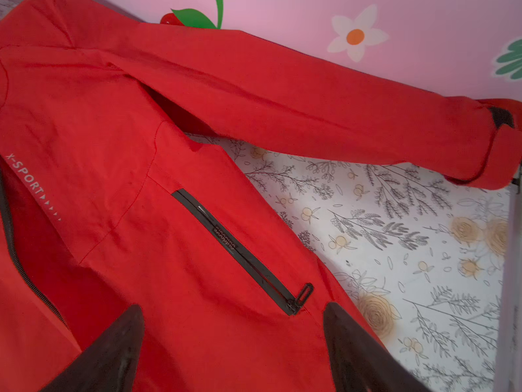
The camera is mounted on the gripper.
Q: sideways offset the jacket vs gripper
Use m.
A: 0.17 m left, approximately.
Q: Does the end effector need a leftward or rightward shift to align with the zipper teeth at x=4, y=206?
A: The answer is left.
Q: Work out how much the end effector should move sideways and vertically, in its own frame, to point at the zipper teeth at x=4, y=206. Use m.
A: The gripper should go 0.24 m left and 0.03 m down.
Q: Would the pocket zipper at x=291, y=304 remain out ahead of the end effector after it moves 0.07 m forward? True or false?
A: True.
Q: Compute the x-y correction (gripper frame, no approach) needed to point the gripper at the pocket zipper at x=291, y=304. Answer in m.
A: It's 0.06 m right and 0.12 m down.
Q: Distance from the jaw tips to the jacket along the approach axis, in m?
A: Around 0.16 m forward.
